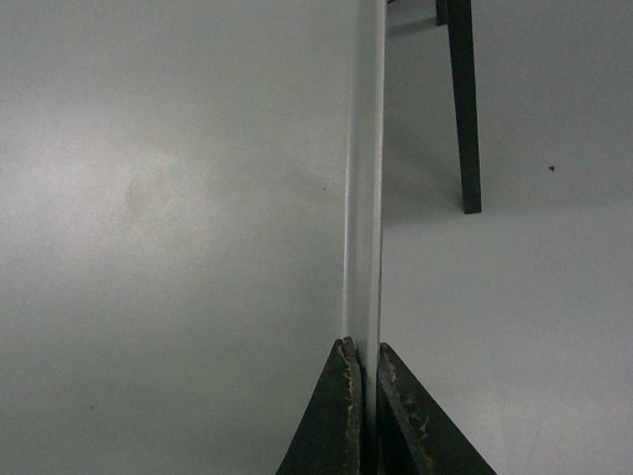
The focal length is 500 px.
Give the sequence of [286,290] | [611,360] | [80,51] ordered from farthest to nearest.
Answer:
[611,360] > [80,51] > [286,290]

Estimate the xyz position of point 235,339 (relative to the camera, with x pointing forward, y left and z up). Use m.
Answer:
(0.109, 0.018, -0.023)

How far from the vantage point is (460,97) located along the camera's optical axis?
0.84 m

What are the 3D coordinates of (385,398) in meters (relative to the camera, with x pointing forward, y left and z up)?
(0.080, -0.011, -0.026)

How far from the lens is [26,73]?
13.4 centimetres

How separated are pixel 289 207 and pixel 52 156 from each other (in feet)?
0.21

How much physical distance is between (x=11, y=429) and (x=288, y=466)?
0.09m

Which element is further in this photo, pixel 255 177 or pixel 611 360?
pixel 611 360

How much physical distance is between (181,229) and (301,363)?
41 millimetres

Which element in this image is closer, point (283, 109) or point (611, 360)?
point (283, 109)

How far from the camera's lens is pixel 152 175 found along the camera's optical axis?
0.12 m

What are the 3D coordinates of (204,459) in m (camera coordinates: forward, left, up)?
(0.106, 0.024, -0.048)

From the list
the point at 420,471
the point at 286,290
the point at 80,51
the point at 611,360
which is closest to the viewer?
the point at 420,471

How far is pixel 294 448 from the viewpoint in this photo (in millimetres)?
69

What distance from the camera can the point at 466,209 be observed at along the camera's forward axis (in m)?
1.04

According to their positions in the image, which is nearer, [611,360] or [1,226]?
[1,226]

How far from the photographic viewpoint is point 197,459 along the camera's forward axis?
106 mm

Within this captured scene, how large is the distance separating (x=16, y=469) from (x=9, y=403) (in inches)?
0.60

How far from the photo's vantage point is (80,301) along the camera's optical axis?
119 mm

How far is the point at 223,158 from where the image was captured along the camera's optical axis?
11.6cm

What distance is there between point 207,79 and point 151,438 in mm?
84

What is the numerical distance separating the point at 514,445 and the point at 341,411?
91.9cm

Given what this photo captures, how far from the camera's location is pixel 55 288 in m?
0.12
